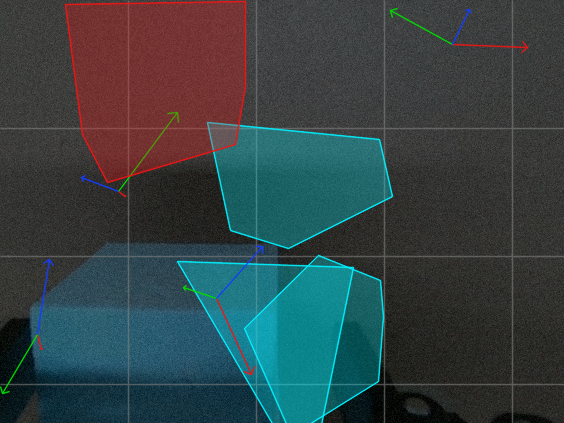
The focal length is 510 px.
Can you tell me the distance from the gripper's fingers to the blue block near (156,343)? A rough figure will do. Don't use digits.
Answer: Fifty-one millimetres.
